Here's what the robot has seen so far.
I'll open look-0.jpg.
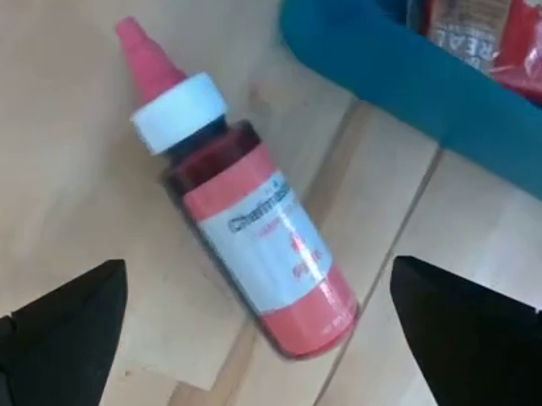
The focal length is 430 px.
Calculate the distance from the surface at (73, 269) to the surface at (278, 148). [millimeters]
85 millimeters or so.
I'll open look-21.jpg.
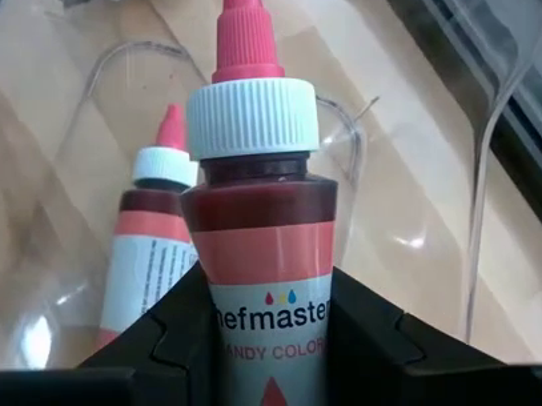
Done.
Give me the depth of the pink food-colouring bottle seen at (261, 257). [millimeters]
Approximately 77 millimeters.
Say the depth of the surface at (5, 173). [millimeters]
Roughly 190 millimeters from the viewpoint.
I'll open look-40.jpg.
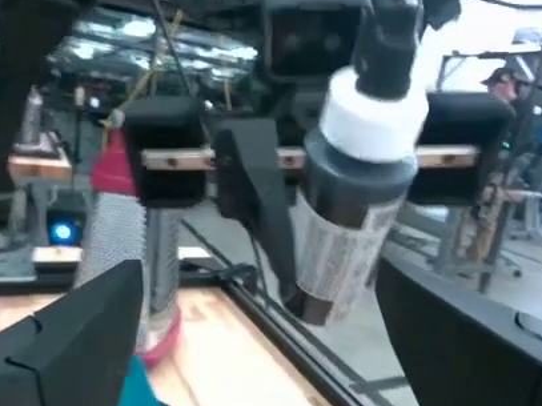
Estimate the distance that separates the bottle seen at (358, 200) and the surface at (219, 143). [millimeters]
Roughly 92 millimeters.
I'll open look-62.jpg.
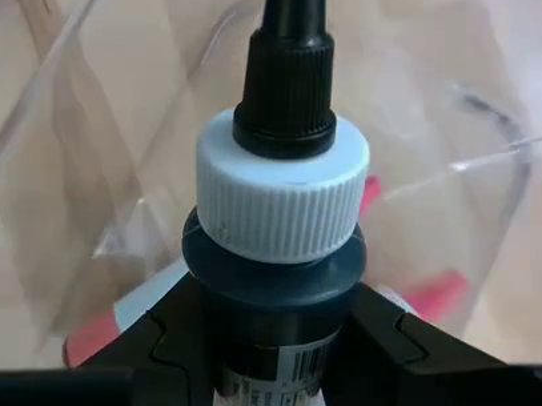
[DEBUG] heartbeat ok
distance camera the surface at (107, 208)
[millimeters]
166 millimeters or so.
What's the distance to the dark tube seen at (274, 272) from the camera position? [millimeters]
Around 67 millimeters.
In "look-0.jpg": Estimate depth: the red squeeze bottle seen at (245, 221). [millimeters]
Depth: 127 millimeters.
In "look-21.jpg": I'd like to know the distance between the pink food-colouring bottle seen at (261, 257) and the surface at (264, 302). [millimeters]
approx 8 millimeters
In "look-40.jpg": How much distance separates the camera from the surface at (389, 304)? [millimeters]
Around 103 millimeters.
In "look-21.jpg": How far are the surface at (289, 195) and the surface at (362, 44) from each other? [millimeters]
~210 millimeters
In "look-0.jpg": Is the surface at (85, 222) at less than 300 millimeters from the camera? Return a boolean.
True
